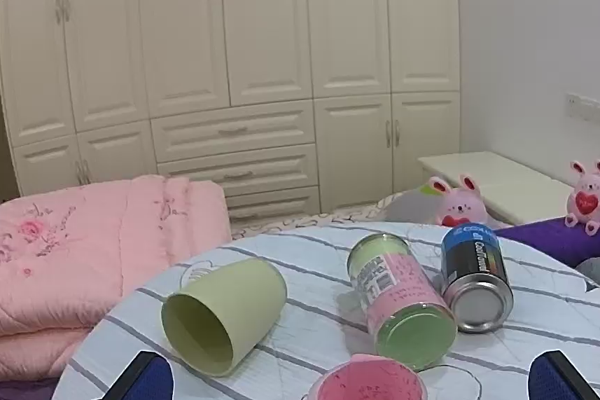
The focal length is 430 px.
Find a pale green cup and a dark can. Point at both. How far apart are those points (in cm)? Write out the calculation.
Pale green cup: pixel (222, 314), depth ~ 31.2 cm
Dark can: pixel (475, 279), depth ~ 35.3 cm
Difference across the image ~ 20.3 cm
Depth difference = 35.3 - 31.2 = 4.1 cm
Total distance = sqrt(difference across the image**2 + depth difference**2) = sqrt(20.3**2 + 4.1**2) = 20.7 cm
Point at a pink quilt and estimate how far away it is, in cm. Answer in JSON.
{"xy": [12, 295], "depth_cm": 70.2}
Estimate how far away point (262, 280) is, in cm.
37.0
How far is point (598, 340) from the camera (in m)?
0.336
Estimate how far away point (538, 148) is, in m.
1.623
